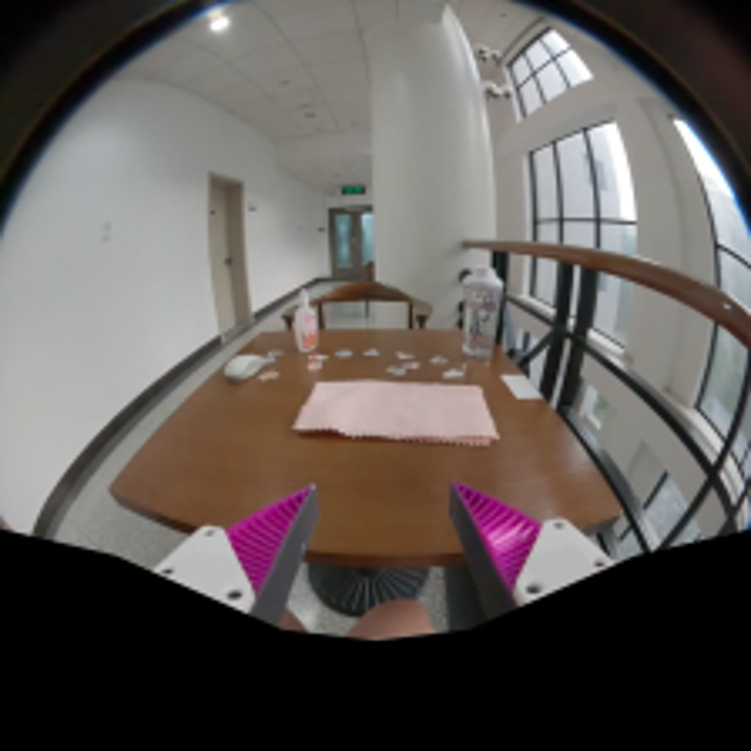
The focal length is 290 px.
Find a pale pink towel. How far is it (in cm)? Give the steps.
Position in the image: (397, 410)
Endpoints: (308, 405), (492, 416)
Span in pixels = sqrt((492 - 308)^2 + (416 - 405)^2) = 184 px
Real span ≈ 29.9 cm
Distance from the camera = focal length * real span / span in pixels = 290 * 29.9 / 184 = 47.1 cm
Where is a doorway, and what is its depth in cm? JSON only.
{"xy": [350, 243], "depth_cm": 709.7}
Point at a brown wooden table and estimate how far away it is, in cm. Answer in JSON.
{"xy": [236, 471], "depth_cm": 33.8}
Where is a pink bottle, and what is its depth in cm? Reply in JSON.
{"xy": [310, 326], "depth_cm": 69.7}
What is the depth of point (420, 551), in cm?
24.0
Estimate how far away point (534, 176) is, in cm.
464.3
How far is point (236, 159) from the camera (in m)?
2.772
